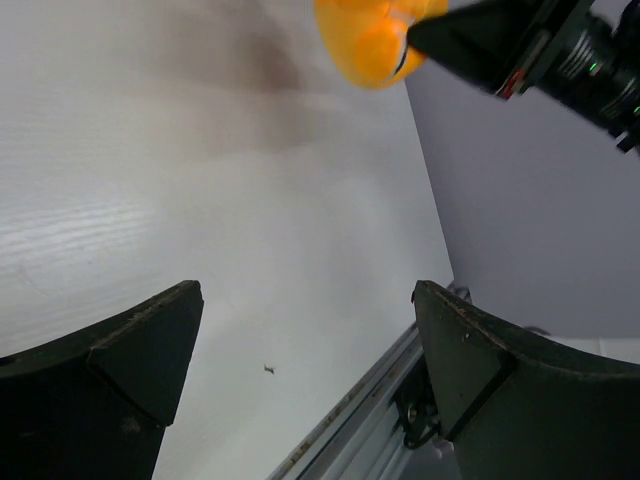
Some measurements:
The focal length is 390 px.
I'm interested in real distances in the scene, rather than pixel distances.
the spot at (187, 200)–the spot at (349, 187) distance:
23.9 cm
farther from lens, the spot at (150, 330) or the spot at (186, 398):
the spot at (186, 398)
nearer the camera, the spot at (187, 200) or the spot at (269, 30):
the spot at (187, 200)
the spot at (269, 30) to the spot at (197, 425) straight line:
36.7 cm
nearer item, the spot at (197, 425) vs the spot at (349, 187):
the spot at (197, 425)
the spot at (580, 226) distance from viewpoint:
66.9 cm
the spot at (186, 398) distance from the spot at (150, 330):
16.7 cm
